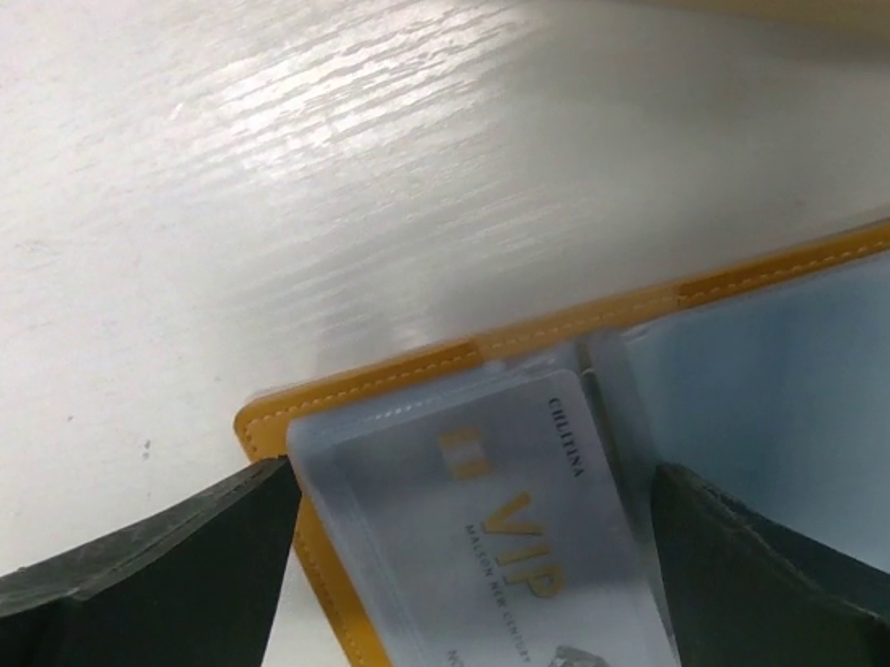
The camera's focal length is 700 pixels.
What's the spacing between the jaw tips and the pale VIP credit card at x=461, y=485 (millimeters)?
4 millimeters.
